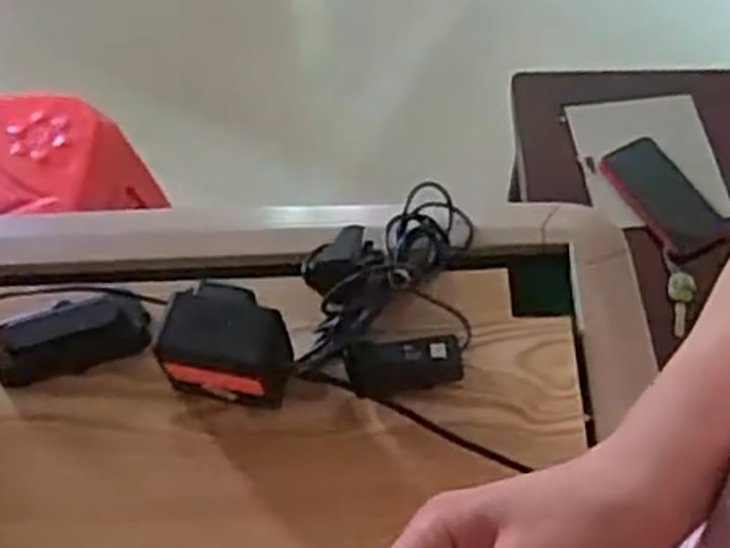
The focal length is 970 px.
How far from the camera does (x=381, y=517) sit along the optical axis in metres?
0.63

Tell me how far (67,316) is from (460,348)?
0.920ft

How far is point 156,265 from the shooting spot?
744 millimetres

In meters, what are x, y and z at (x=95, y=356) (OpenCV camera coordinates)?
(-0.192, 0.060, 0.697)

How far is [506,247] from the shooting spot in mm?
730

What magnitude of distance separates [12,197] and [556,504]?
0.83 meters

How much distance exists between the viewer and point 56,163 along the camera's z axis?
1.06 meters

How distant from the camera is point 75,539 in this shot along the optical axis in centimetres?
64.0

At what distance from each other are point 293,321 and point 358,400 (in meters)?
0.08

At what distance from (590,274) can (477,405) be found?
0.453 ft

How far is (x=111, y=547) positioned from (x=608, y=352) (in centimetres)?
36.5

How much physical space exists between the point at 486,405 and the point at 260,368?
15.6cm

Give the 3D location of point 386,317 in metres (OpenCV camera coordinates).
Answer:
(0.015, 0.031, 0.678)

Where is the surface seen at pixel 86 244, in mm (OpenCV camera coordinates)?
(-214, -22, 756)

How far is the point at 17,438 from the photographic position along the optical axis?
0.68 metres

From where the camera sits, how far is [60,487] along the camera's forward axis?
0.66m

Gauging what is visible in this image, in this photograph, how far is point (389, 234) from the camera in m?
0.73

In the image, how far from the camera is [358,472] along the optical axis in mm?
647
